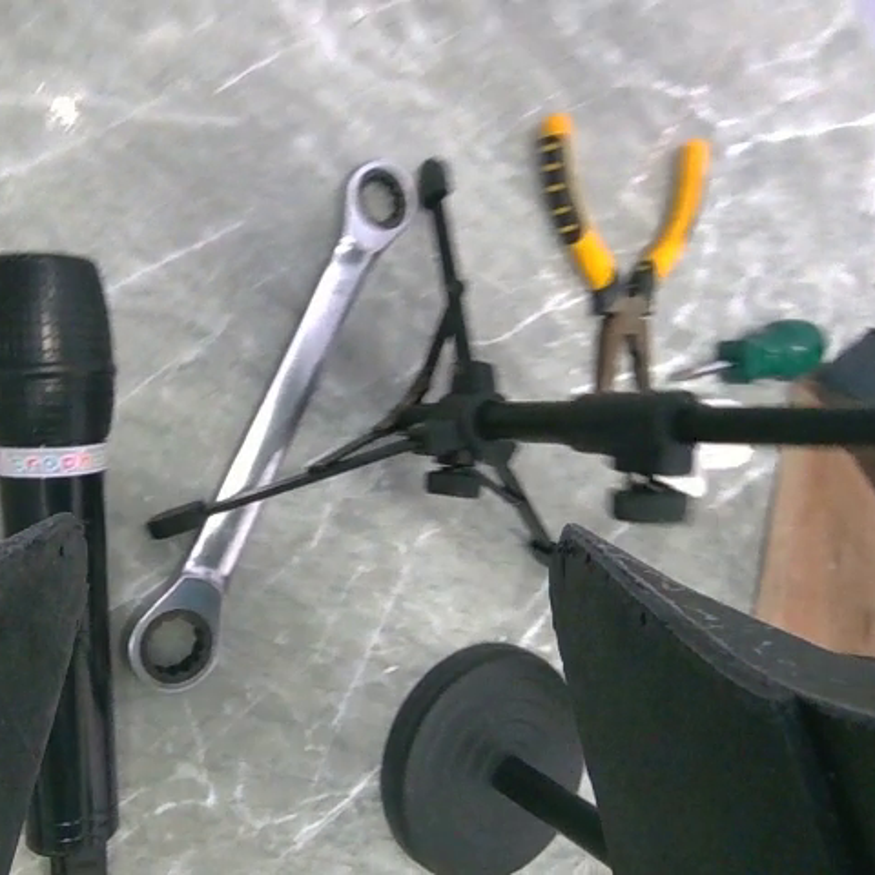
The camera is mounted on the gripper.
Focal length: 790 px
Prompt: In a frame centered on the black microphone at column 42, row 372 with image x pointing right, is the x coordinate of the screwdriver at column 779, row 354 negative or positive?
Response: positive

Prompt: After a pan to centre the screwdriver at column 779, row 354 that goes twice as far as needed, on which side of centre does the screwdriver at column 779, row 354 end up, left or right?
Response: left

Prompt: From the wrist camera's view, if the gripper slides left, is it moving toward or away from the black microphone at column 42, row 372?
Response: toward

